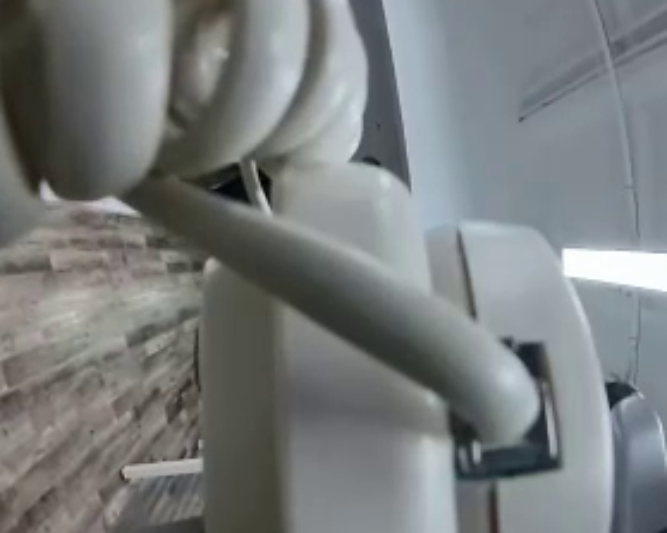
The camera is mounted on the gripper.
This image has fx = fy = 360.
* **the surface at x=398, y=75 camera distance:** 129.8 inches
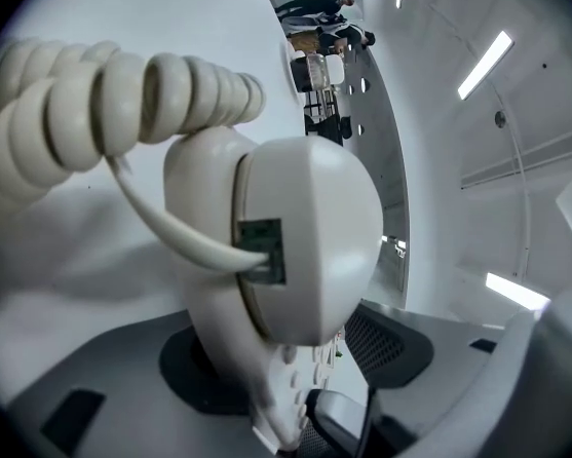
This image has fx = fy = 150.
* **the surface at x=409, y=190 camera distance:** 87.7 inches
